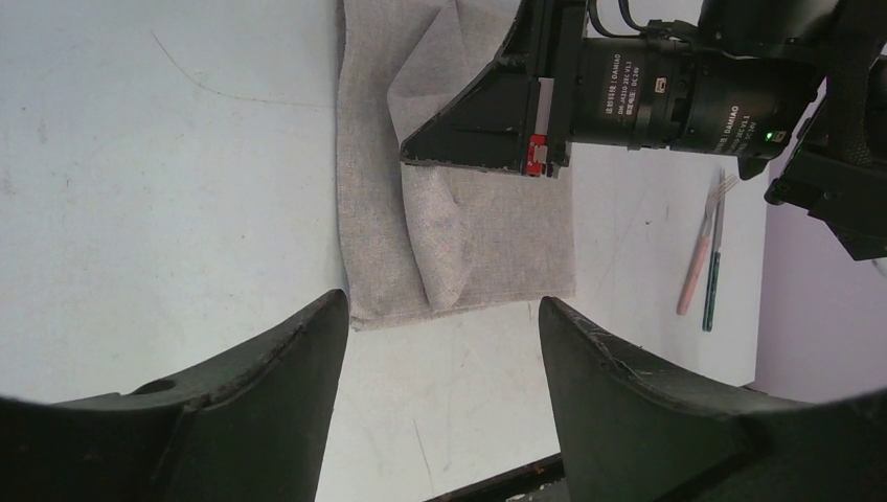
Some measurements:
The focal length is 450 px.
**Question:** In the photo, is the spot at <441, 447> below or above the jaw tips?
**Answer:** below

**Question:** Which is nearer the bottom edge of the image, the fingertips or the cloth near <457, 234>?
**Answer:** the fingertips

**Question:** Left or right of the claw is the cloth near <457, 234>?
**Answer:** right

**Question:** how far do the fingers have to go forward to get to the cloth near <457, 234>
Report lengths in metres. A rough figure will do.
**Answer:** ~0.15 metres

